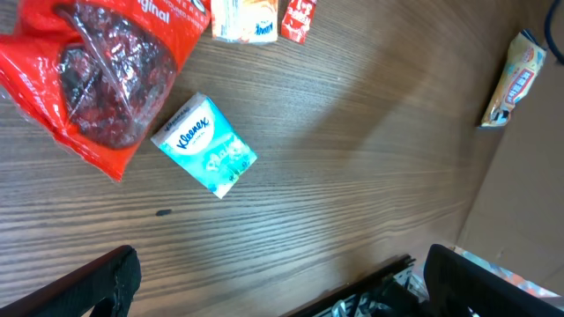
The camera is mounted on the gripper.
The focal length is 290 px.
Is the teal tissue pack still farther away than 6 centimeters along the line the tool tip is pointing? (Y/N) Y
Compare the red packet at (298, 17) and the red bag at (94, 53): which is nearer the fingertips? the red bag
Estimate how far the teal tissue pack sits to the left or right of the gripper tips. 6.1 centimeters to the left
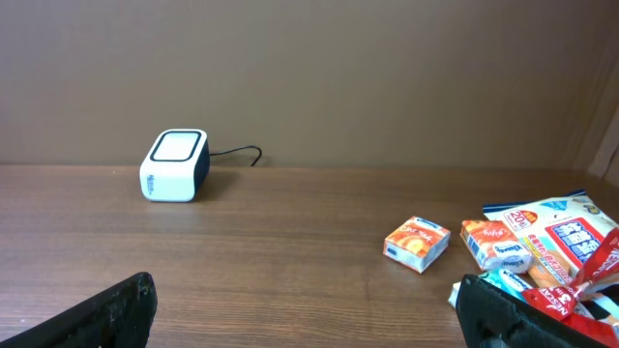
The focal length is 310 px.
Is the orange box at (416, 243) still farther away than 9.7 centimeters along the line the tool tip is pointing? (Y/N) Y
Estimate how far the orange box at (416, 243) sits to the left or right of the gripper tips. 12.7 centimeters to the right
